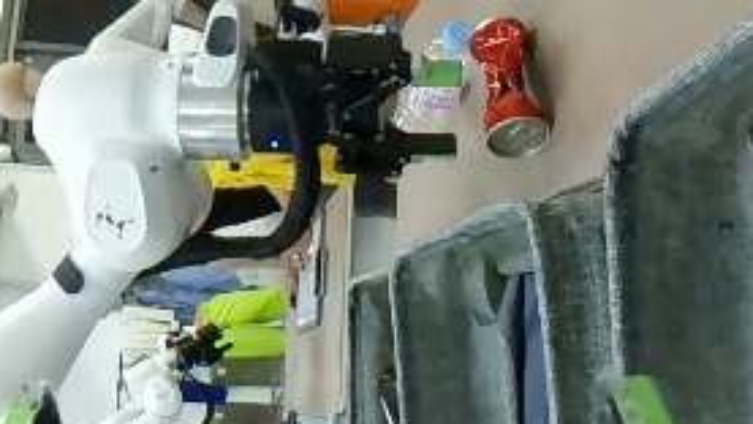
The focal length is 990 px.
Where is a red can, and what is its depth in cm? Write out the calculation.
Position in the image: (515, 129)
Endpoints: (498, 17), (522, 157)
Apparent size = √((522 − 498)² + (157 − 17)²) = 142 px
Actual size ≈ 12.0 cm
Depth = focal length × actual size / apparent size = 990 × 12.0 / 142 = 83.7 cm
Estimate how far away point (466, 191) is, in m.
1.002
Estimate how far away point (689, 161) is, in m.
0.457
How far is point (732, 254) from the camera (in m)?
0.453
